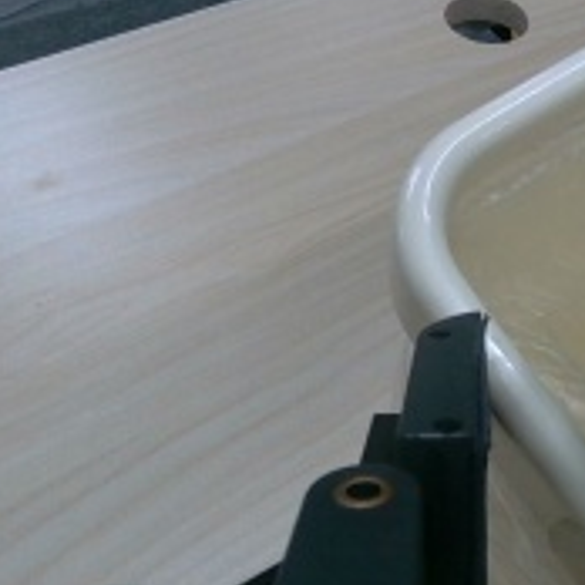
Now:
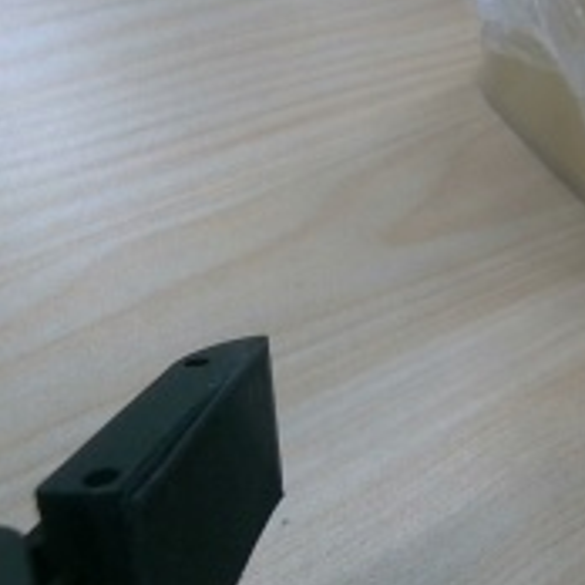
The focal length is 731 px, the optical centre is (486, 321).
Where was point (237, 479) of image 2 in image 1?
on the gripper
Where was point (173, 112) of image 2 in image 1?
out of view
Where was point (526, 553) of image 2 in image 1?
out of view
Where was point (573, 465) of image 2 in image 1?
out of view
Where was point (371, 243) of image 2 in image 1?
out of view
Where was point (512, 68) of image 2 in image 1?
hidden
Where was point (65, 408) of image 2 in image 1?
out of view
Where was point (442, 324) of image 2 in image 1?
out of view
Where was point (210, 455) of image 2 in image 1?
on the gripper
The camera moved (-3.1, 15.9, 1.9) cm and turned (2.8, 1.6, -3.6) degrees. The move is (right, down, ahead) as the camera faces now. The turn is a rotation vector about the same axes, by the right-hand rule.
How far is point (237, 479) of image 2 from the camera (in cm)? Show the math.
In image 1: it moves with the camera, so can't triangulate
Estimated depth ~ 8.3 cm
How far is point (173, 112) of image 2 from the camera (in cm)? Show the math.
In image 1: out of view, so can't triangulate
Estimated depth ~ 20.0 cm
